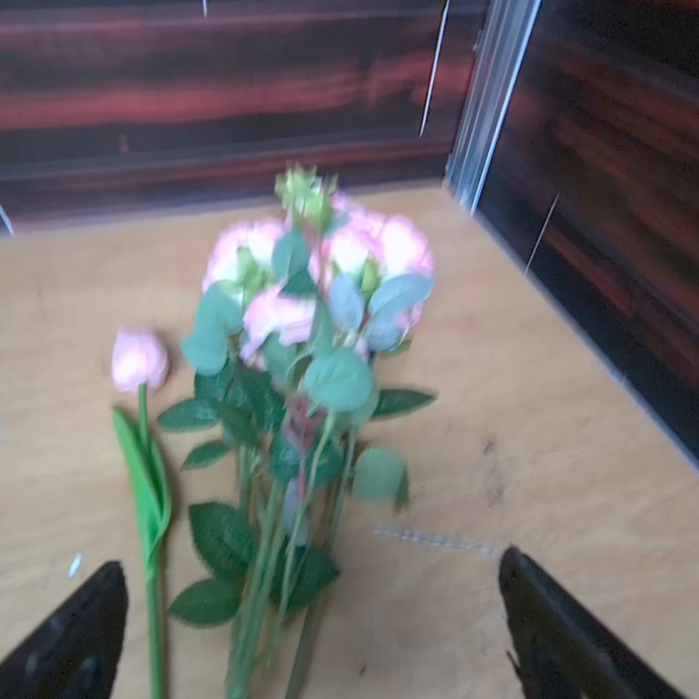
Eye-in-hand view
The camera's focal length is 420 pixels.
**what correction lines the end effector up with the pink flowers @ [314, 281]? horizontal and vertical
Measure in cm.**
0.4 cm right and 0.8 cm up to line up with the pink flowers @ [314, 281].

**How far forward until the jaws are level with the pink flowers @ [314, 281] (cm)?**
17.0 cm forward.

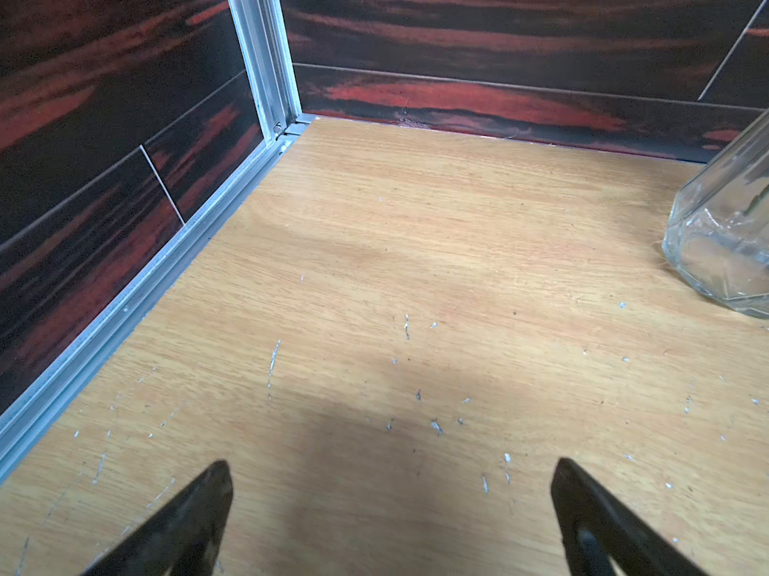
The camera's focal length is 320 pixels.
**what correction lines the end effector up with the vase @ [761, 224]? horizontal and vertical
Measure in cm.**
21.3 cm right and 3.8 cm up to line up with the vase @ [761, 224].

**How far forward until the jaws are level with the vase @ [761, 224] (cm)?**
11.6 cm forward.

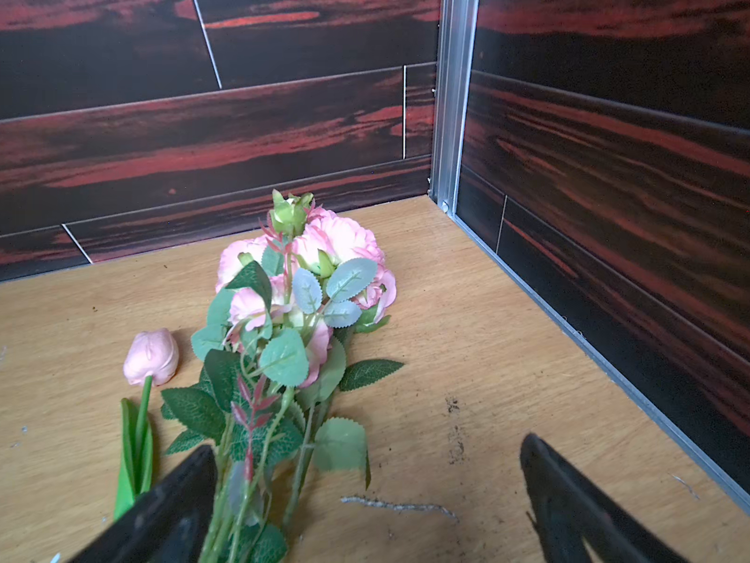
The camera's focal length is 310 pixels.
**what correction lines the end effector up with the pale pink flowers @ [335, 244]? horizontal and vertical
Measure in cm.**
2.0 cm left and 1.1 cm up to line up with the pale pink flowers @ [335, 244].

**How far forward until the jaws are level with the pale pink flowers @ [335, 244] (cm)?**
14.2 cm forward.

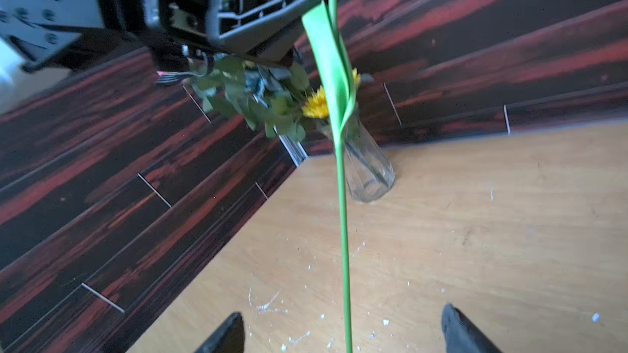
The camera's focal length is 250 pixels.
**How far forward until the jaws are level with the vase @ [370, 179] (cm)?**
39.9 cm forward.

